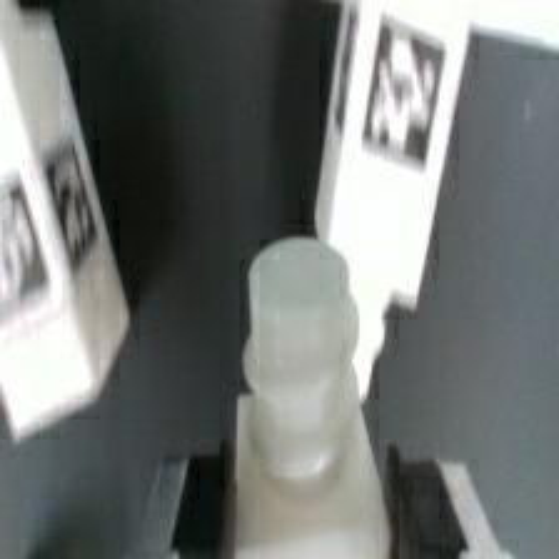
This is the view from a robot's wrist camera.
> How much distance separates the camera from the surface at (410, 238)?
Roughly 12.2 centimetres from the viewpoint.
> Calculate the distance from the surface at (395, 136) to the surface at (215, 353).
I'd say 8.7 centimetres.
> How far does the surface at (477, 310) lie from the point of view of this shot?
Roughly 16.1 centimetres from the viewpoint.
